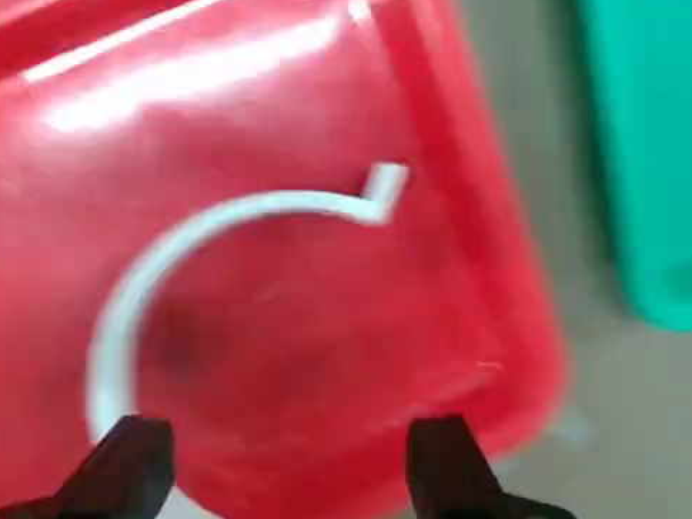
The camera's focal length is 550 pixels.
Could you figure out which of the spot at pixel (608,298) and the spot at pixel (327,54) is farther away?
spot at pixel (608,298)

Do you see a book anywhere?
Nope.

